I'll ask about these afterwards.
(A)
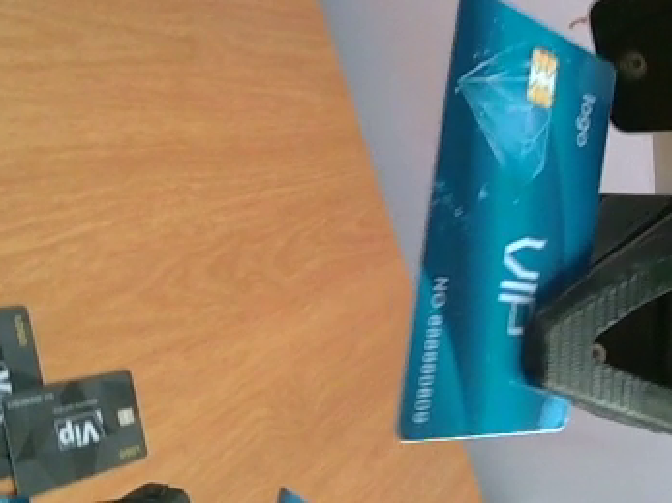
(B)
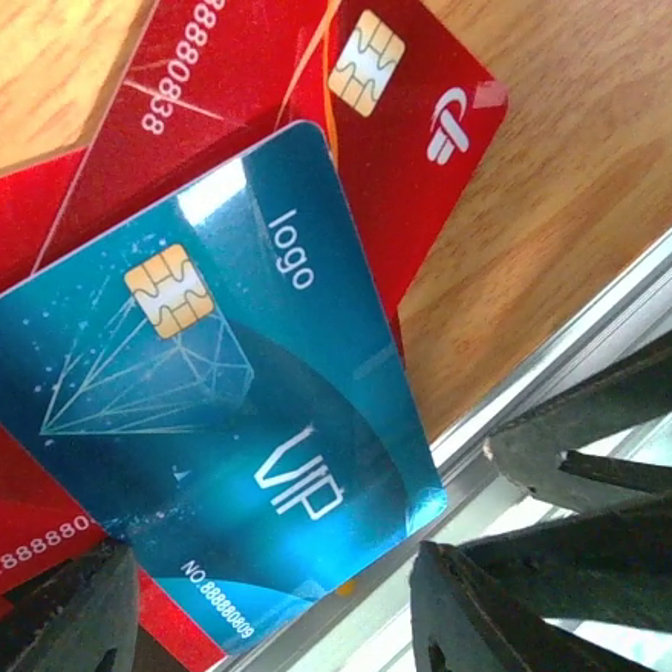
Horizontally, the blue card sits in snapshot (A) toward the right.
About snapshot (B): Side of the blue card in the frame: left.
